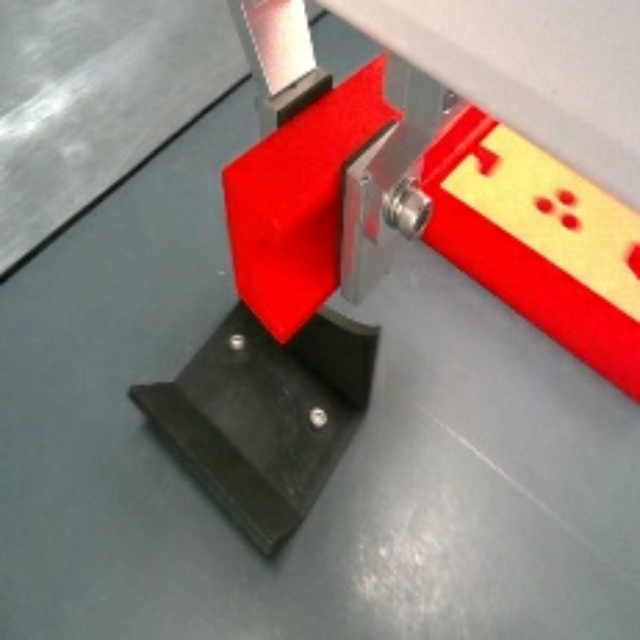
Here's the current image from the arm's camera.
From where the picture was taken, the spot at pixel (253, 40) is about thirteen centimetres away.
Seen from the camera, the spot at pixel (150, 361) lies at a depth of thirty-two centimetres.
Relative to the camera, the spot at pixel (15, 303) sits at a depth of thirty-five centimetres.
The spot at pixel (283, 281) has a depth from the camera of fourteen centimetres.
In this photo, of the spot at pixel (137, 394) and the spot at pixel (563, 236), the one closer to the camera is the spot at pixel (137, 394).
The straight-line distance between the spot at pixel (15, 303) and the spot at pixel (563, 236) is forty-three centimetres.
